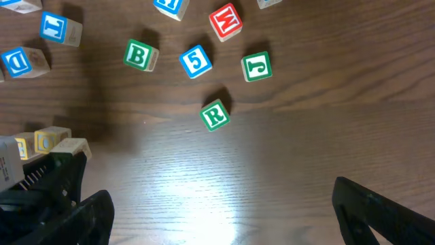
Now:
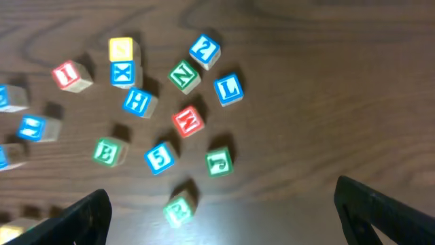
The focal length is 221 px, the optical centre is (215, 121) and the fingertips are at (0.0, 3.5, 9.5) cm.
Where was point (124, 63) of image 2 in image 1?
out of view
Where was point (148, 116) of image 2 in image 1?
[180, 18]
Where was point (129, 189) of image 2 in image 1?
[160, 98]
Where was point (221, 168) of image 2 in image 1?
[260, 71]
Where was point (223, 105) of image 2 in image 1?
[261, 6]
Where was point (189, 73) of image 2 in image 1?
out of view
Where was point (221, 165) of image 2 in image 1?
[260, 68]
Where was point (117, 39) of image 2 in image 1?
out of view
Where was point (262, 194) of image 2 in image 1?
[295, 104]
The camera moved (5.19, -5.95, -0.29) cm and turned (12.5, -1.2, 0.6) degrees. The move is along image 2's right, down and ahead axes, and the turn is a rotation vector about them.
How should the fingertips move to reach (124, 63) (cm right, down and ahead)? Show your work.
In image 1: out of view, so can't triangulate
Depth by eye: about 28.2 cm
Right of the camera = (x - centre x) * depth / focal length = (124 - 215) * 28.2 / 221 = -11.6 cm
Down from the camera = (y - centre y) * depth / focal length = (63 - 121) * 28.2 / 221 = -7.4 cm
Offset = (right, down, depth) - fingertips = (-11.6, -7.4, 28.2) - (0.0, 3.5, 9.5) = (-11.6, -10.9, 18.7) cm
Between the fingers? no
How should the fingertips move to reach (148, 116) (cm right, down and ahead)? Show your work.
In image 1: (180, 18)
Lens distortion: small
Corrected for the turn = (180, 18) rotated by (-12.5, 1.2, -0.6) degrees = (186, 73)
Disparity in y = 73 - 116 = -43 px
Pixels from centre = 73 - 121 = -48 px
Depth = (focal length * move down - pixels from centre * move ahead) / disparity = (221 * (-5.95) - (-48) * (-0.29)) / (-43) = (-1314.95 - 13.92) / (-43) = -1328.87 / (-43) = 30.9 cm
Right of the camera = (x - centre x) * depth / focal length = (148 - 215) * 30.9 / 221 = -9.4 cm
Down from the camera = (y - centre y) * depth / focal length = (116 - 121) * 30.9 / 221 = -0.7 cm
Offset = (right, down, depth) - fingertips = (-9.4, -0.7, 30.9) - (0.0, 3.5, 9.5) = (-9.4, -4.2, 21.4) cm
Between the fingers? no
